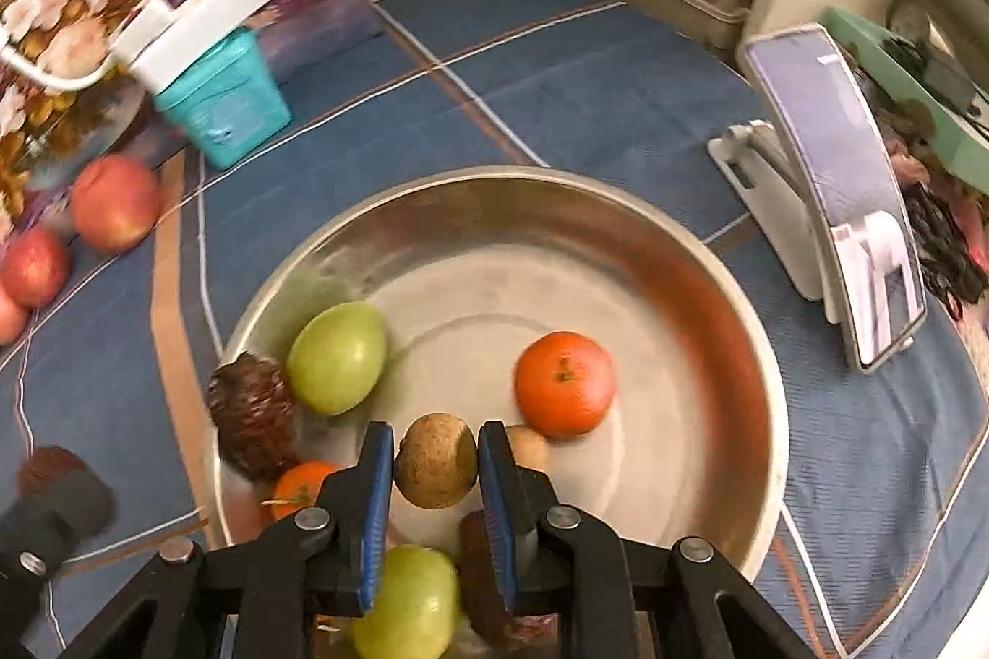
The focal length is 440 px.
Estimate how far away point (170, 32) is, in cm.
19.8
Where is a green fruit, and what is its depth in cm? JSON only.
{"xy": [405, 631], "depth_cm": 11.9}
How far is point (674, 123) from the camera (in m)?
0.216
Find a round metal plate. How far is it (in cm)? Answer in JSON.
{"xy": [474, 263], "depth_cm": 20.5}
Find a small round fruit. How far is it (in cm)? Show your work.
Position in the image: (562, 380)
Edge pixels: (564, 332), (564, 437)
Size in the image = 437 − 332 = 105 px
Real size ≈ 3.8 cm
Depth = focal length × real size / size in the image = 440 × 3.8 / 105 = 15.9 cm
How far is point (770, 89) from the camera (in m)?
0.125
